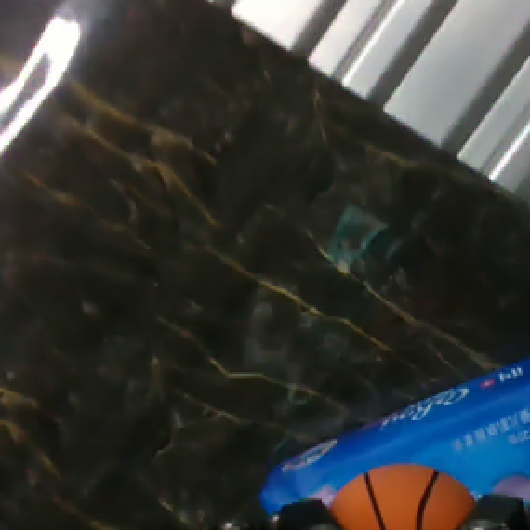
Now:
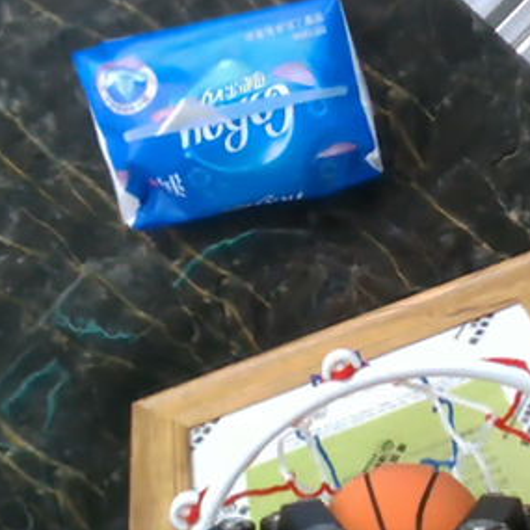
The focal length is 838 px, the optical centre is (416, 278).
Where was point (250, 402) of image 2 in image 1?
out of view
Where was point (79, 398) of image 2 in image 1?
out of view
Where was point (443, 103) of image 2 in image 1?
out of view
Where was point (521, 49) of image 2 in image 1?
out of view
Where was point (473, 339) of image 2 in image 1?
out of view
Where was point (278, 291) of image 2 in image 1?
out of view
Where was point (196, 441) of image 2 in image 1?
out of view
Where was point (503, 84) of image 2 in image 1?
out of view
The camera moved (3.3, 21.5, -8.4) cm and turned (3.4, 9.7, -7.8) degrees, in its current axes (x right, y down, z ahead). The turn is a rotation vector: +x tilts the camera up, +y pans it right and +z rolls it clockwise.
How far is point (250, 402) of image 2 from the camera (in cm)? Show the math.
In image 1: out of view, so can't triangulate
Depth by eye ≈ 47.2 cm
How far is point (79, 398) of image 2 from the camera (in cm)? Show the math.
In image 1: out of view, so can't triangulate
Depth by eye ≈ 48.9 cm
